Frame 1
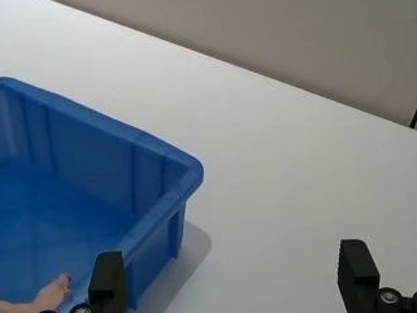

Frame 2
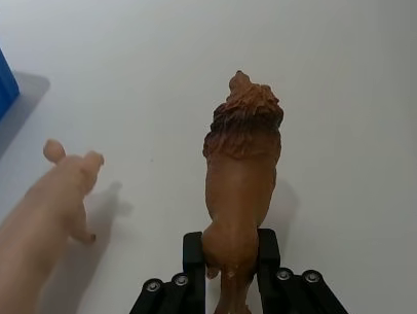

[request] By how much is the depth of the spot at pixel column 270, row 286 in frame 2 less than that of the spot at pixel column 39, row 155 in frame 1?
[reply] 0.232 metres.
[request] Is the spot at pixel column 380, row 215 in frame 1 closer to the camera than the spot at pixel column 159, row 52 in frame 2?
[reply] No.
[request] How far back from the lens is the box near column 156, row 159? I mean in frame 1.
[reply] Around 0.321 metres.
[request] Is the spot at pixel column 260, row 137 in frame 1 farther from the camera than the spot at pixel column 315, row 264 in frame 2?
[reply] Yes.
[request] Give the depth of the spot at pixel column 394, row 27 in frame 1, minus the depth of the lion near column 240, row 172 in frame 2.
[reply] 0.291 metres.
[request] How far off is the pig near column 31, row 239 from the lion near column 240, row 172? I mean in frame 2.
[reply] Around 0.089 metres.
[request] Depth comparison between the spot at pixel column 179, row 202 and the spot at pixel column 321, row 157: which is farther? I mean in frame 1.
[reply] The spot at pixel column 321, row 157.
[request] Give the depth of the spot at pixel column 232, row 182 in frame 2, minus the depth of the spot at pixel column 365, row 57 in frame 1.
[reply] -0.320 metres.
